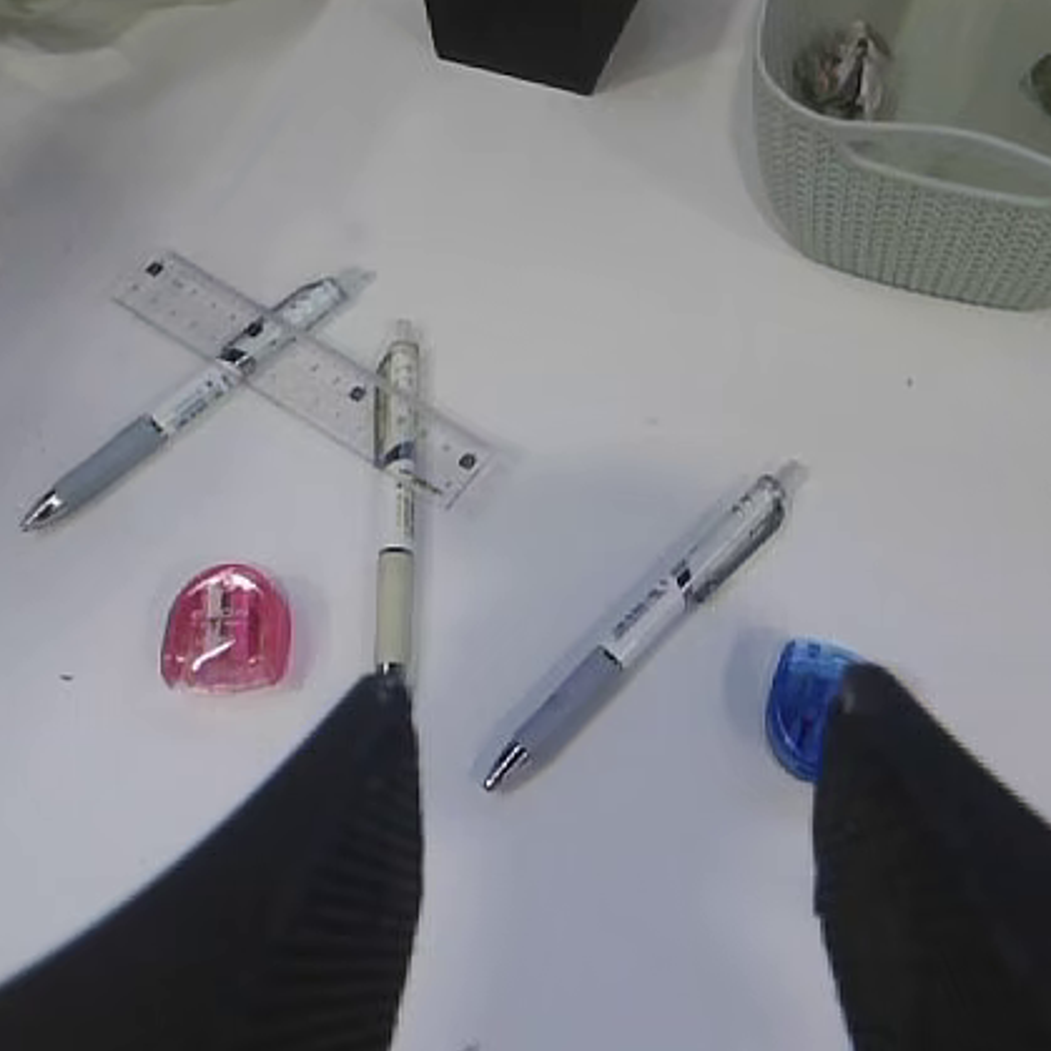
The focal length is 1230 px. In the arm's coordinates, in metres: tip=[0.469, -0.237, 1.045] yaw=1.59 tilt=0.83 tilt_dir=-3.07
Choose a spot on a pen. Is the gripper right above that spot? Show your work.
Pen: pixel (748, 525)
Going straight down, the gripper lands at: (645, 879)
Offset right in the image: about 0.037 m
Offset up in the image: about 0.111 m
Image right, in the arm's axes = (cos(yaw), sin(yaw)) = (cos(1.59), sin(1.59)) = (-0.019, 1.000)
Image up, in the arm's axes = (-sin(yaw), cos(yaw)) = (-1.000, -0.019)
Move = offset right * image right + offset up * image up = 0.037 * (-0.019, 1.000) + 0.111 * (-1.000, -0.019) = (-0.112, 0.035) m
Goal = tip + move = (0.469, -0.237) + (-0.112, 0.035) = (0.357, -0.202) m
Distance to move = sqrt((-0.112)^2 + 0.035^2) = 0.117 m
Lined up (within 0.02 m)? 0.117 >= 0.02, so no
